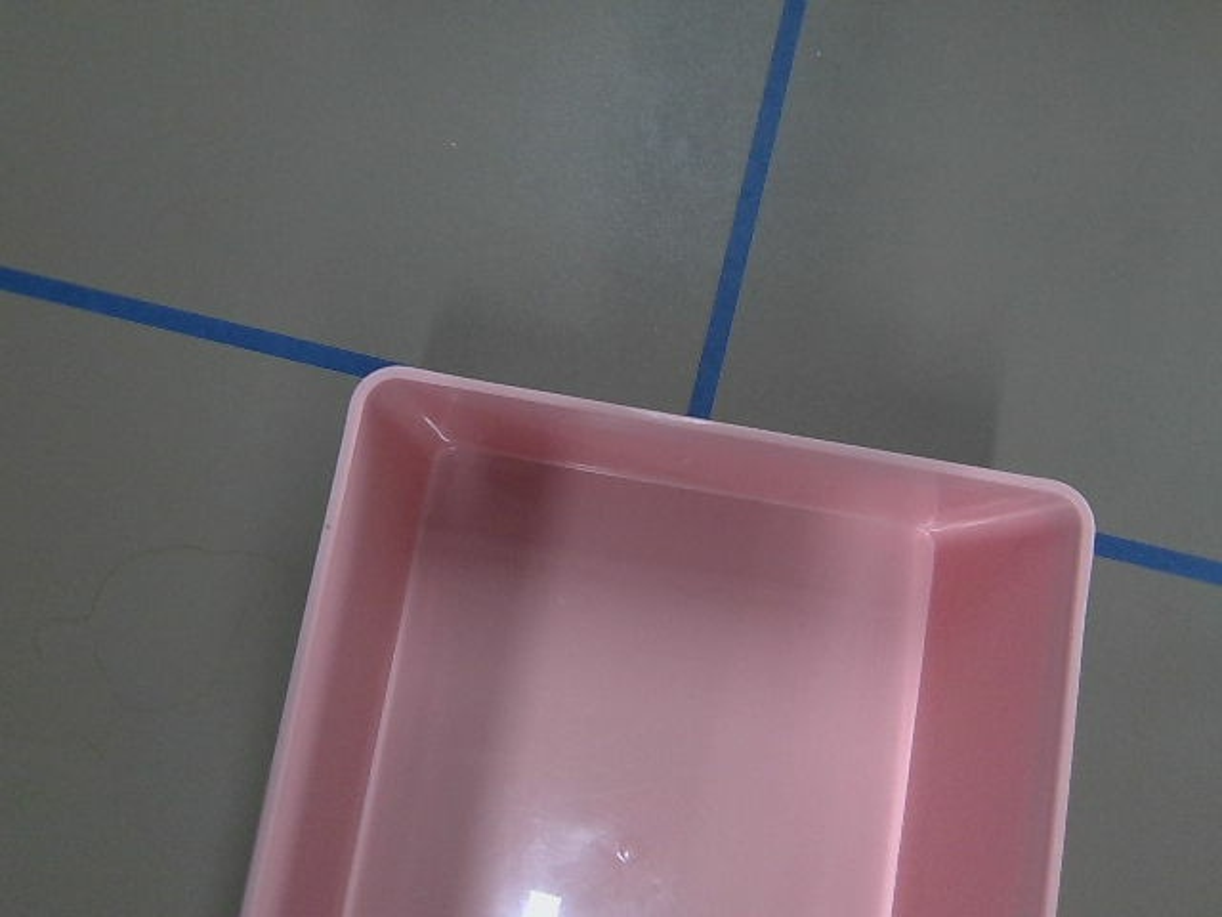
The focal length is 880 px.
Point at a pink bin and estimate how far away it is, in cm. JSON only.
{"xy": [638, 663], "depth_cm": 37.3}
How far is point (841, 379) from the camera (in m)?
0.395
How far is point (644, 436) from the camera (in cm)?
31.0
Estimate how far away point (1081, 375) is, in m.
0.399
